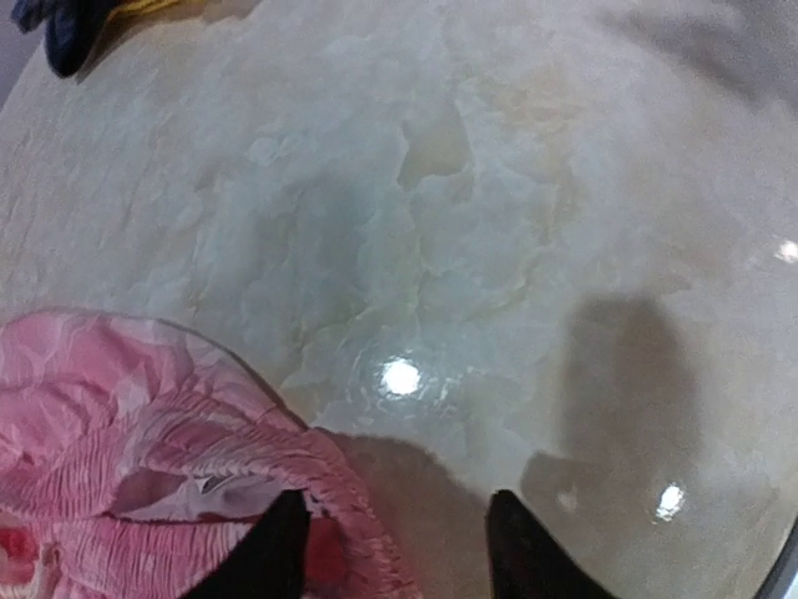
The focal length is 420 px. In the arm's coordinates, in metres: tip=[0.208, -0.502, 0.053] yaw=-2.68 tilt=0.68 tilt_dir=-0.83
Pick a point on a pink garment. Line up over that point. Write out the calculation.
Pink garment: pixel (137, 433)
Going straight down, the gripper lands at: (426, 474)
Gap right in the picture ≈ -0.121 m
Gap up in the picture ≈ 0.006 m
Picture right, in the arm's axes = (cos(yaw), sin(yaw)) = (cos(-2.68), sin(-2.68)) = (-0.895, -0.445)
Picture up, in the arm's axes = (-sin(yaw), cos(yaw)) = (0.445, -0.895)
Move = gap right × picture right + gap up × picture up = -0.121 × (-0.895, -0.445) + 0.006 × (0.445, -0.895) = (0.111, 0.048) m
New position = tip + move = (0.208, -0.502) + (0.111, 0.048) = (0.319, -0.454) m
Distance to move = √(0.111² + 0.048²) = 0.121 m
Already lined up (within 0.02 m)? 0.121 ≥ 0.02, so no
